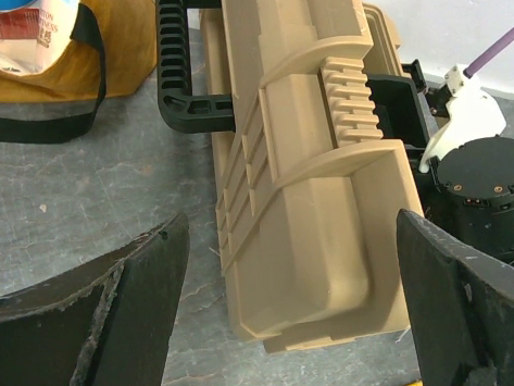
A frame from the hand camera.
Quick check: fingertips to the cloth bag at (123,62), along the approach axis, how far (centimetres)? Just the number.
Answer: 34.2
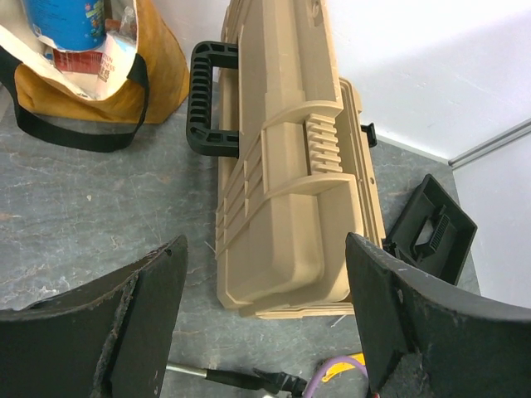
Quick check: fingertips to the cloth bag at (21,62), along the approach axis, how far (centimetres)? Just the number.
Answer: 27.1
